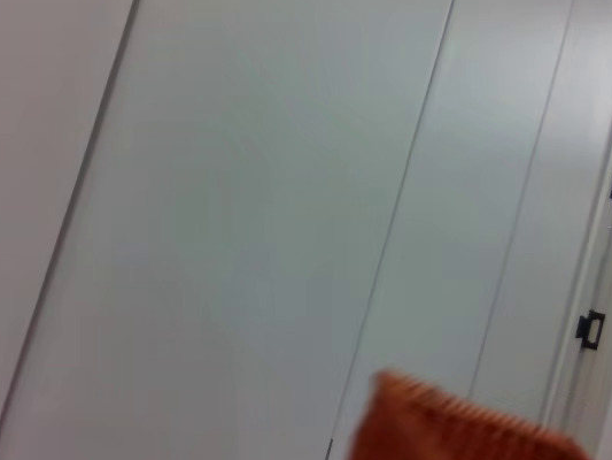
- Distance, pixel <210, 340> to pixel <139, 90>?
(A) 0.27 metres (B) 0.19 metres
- B
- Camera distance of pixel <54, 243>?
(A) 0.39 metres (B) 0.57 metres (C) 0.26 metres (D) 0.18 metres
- A
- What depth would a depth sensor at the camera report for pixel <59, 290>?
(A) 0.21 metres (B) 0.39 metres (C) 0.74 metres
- B
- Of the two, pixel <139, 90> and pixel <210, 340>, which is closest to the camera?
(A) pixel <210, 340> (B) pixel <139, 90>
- B
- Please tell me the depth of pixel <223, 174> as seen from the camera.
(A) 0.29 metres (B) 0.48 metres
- B
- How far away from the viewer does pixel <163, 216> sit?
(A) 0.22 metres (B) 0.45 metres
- B
